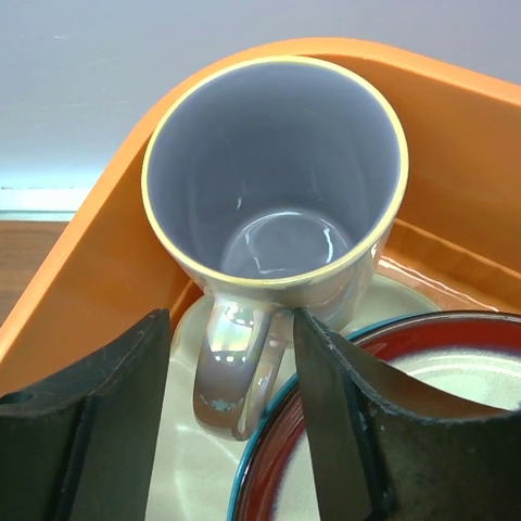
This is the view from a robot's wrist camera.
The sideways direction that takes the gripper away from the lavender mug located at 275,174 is left.
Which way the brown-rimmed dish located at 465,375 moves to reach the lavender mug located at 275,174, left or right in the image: left.
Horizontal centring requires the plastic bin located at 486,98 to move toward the left.
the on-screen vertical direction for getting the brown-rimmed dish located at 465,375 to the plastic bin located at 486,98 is up
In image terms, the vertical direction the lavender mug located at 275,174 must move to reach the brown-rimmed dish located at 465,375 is down.
